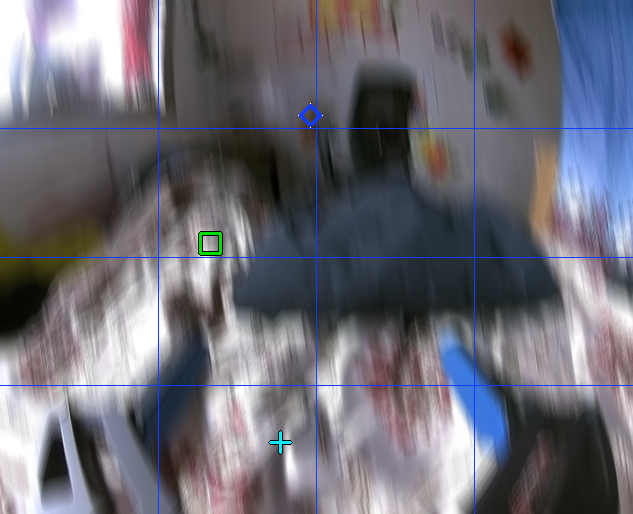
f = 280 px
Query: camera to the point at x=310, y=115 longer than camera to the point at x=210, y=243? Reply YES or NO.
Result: YES
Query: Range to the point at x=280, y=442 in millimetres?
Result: 208 mm
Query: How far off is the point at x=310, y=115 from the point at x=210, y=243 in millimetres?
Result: 1729 mm
